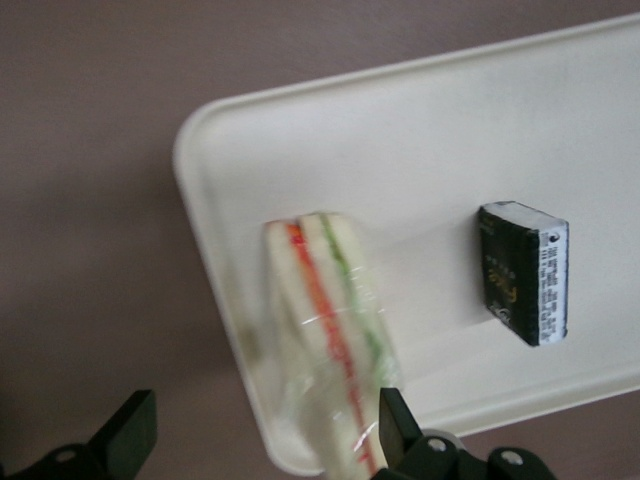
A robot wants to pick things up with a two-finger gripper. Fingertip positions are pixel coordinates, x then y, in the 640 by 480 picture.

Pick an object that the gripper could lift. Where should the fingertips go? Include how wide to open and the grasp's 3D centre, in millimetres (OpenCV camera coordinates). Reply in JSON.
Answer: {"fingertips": [[461, 275], [571, 255]], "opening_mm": 72, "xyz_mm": [120, 12, 238]}

